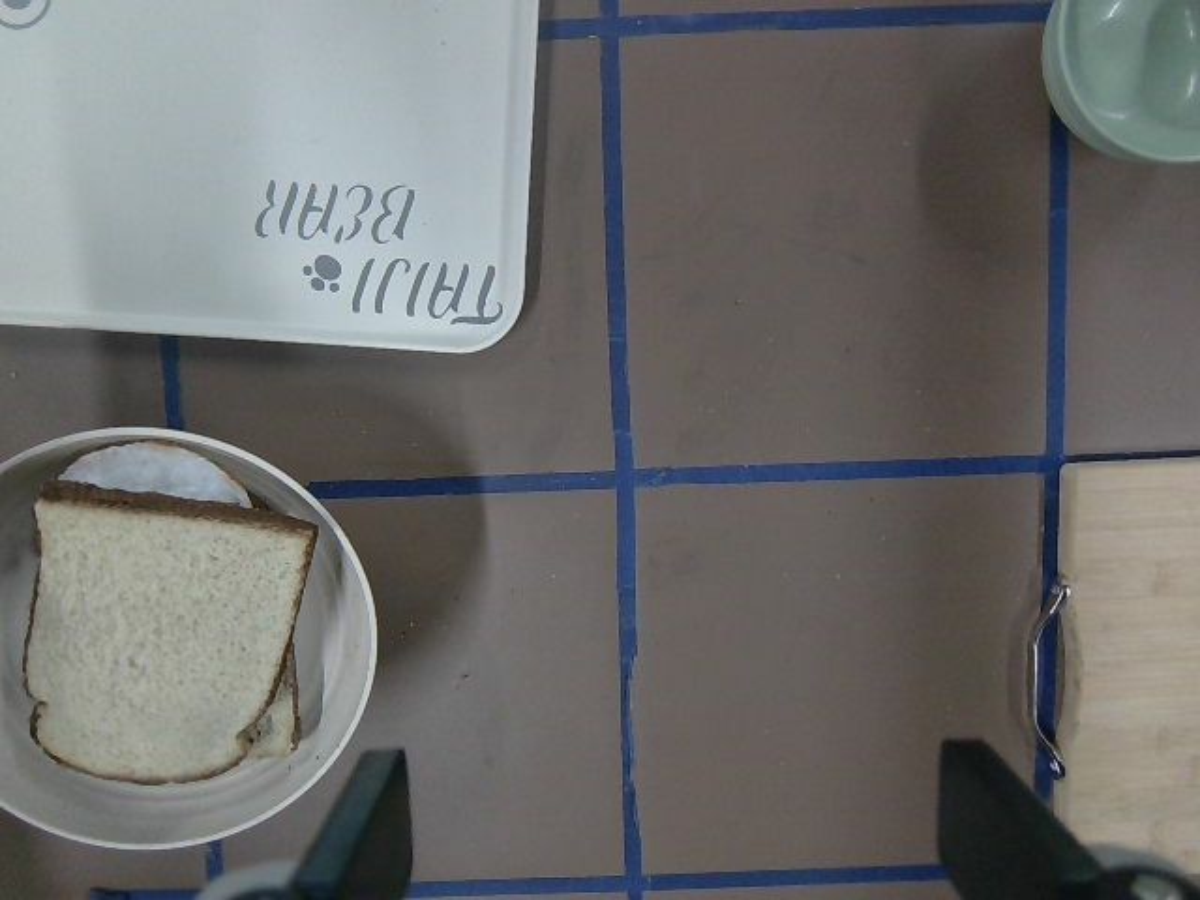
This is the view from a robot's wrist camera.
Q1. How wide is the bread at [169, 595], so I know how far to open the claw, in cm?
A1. 12 centimetres

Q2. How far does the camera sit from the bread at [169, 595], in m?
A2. 0.43 metres

